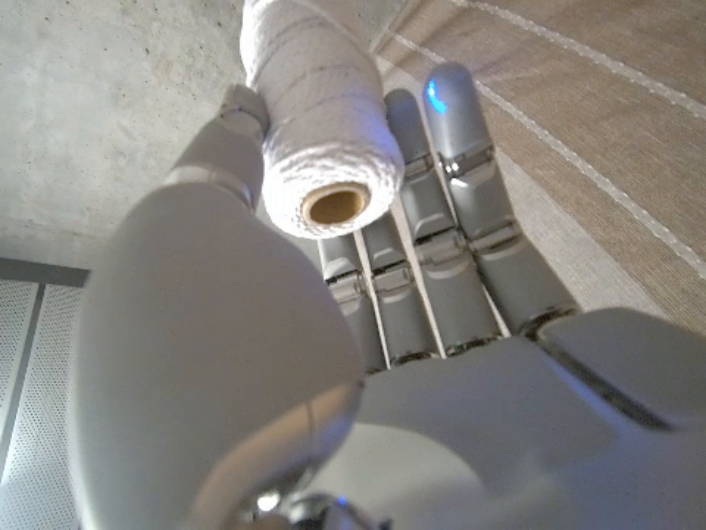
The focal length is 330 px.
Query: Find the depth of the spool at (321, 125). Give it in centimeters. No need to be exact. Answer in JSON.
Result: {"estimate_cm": 10}
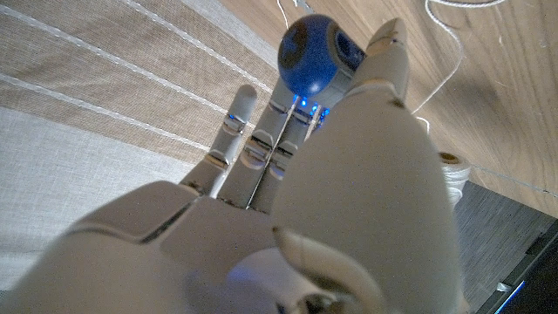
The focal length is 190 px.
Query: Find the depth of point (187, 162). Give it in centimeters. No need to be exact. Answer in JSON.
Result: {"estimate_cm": 52}
